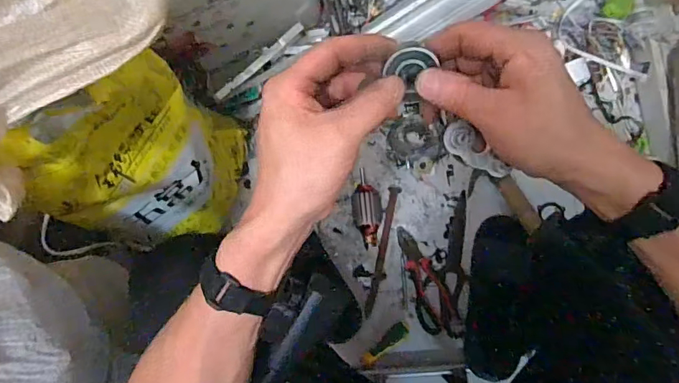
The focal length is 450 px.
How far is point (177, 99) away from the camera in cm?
56.8

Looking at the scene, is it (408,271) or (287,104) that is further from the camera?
(408,271)

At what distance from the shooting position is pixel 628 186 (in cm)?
28.5

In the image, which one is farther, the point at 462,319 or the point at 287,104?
the point at 462,319

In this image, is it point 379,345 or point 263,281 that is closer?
point 263,281

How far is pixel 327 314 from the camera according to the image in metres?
0.835

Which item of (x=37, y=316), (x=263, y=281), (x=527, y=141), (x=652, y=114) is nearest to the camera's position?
(x=527, y=141)

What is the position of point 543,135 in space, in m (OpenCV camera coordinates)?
(0.121, -0.033, 0.271)

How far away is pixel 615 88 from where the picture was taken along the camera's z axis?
2.744ft

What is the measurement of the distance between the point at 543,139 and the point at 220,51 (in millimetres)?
660

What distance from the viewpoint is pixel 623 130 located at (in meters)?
0.847

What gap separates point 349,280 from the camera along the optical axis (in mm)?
863

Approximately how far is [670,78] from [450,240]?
0.450 meters

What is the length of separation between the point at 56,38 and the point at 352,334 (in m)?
0.681

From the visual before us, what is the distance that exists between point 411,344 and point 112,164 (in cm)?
59.0

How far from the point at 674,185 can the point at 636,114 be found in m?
0.664

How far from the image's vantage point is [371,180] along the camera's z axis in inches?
34.74

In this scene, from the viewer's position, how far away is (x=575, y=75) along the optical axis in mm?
830

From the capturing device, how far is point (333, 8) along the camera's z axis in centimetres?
90.2

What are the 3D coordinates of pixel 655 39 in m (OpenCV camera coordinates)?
(0.550, -0.264, 0.799)

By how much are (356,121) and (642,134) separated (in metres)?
0.777

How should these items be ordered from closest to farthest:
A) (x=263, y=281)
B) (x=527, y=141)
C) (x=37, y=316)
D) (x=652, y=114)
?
(x=527, y=141) → (x=263, y=281) → (x=37, y=316) → (x=652, y=114)

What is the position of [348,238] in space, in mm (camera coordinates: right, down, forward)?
(18, 90, 875)
